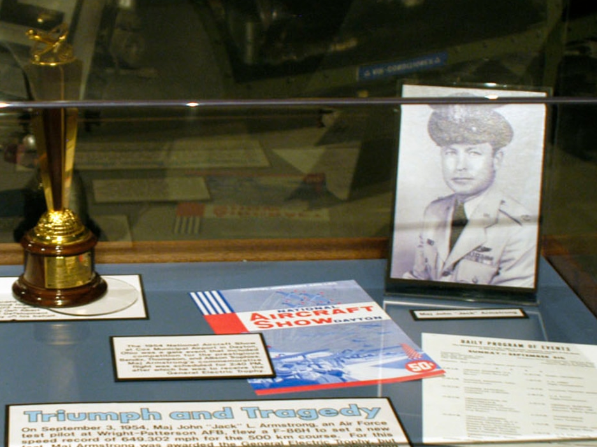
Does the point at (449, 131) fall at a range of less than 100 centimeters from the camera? nope
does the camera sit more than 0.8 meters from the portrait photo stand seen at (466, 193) yep
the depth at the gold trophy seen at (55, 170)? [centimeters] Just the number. 164.9
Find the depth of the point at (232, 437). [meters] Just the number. 1.363
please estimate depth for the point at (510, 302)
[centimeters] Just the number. 168.3
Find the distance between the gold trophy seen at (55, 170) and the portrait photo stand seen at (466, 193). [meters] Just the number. 0.550
